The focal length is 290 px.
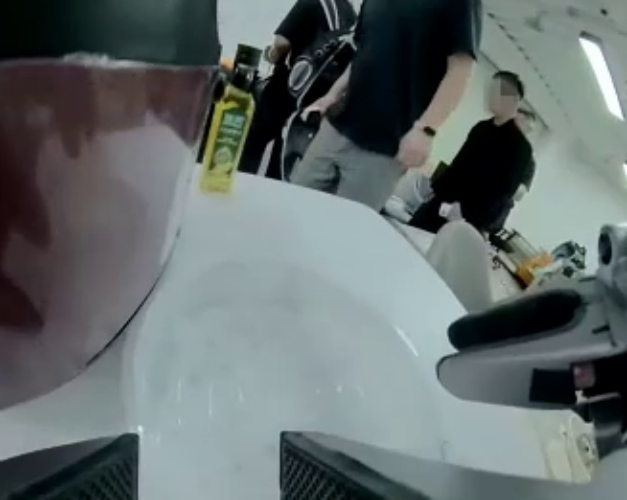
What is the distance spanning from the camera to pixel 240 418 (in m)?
0.167

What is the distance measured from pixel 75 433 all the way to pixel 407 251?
0.562 metres

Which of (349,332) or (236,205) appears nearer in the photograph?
(349,332)

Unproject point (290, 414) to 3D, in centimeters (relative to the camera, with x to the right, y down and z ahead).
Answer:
(-1.1, 11.7, 18.9)

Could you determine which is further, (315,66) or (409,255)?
(315,66)

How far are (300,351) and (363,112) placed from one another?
3.402ft

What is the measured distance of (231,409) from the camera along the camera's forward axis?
0.168 m

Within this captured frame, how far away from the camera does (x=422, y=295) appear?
451 millimetres

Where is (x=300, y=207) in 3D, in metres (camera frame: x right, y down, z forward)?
(-0.021, -0.072, 0.507)

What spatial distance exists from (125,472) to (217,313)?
0.172 metres

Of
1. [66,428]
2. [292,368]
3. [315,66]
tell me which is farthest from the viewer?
[315,66]

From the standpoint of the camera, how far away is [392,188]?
1230mm

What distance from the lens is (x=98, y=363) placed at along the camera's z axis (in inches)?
5.93

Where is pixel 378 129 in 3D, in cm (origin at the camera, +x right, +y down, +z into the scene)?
(24.9, -43.5, 108.6)

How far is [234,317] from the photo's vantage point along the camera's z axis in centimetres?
23.4

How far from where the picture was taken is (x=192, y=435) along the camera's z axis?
14.0 cm

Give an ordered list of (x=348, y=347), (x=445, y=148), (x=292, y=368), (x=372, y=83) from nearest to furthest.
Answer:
(x=292, y=368) → (x=348, y=347) → (x=372, y=83) → (x=445, y=148)

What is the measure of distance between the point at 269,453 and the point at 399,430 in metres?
0.121

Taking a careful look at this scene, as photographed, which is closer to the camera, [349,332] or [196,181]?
[349,332]

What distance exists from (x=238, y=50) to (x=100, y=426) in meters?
0.428

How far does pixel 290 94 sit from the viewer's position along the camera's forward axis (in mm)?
1504

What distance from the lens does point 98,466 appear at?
45mm

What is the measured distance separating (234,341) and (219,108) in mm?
309
